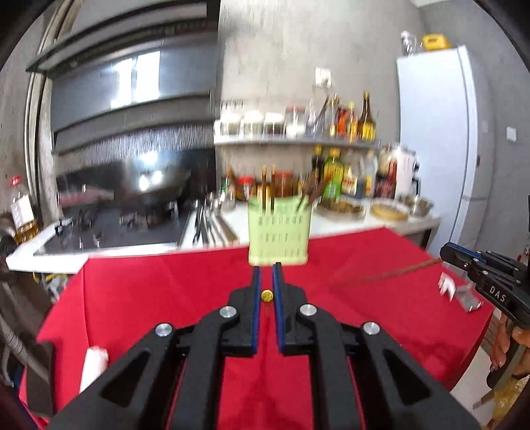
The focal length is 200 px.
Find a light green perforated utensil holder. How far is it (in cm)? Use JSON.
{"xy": [278, 236], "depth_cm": 44.7}
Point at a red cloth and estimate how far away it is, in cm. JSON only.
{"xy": [100, 308], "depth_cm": 28.7}
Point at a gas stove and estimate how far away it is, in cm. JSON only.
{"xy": [98, 236], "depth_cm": 51.2}
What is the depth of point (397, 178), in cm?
84.8
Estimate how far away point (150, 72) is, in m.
0.580
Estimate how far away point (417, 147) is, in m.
0.875
